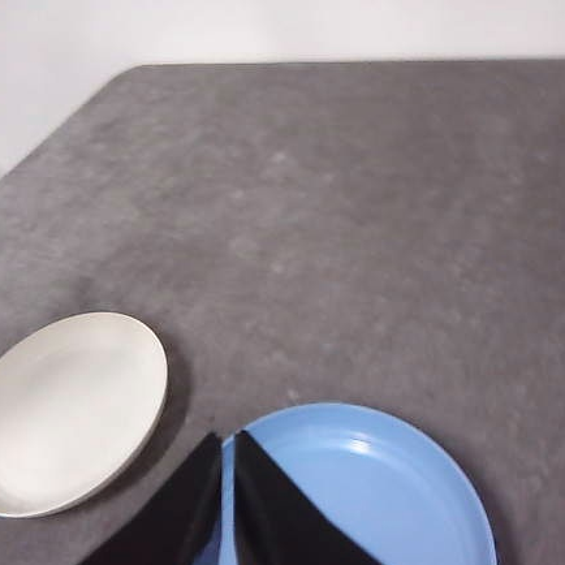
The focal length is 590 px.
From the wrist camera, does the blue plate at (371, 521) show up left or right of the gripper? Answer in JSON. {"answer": "right"}
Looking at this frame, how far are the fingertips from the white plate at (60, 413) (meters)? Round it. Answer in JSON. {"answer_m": 0.43}
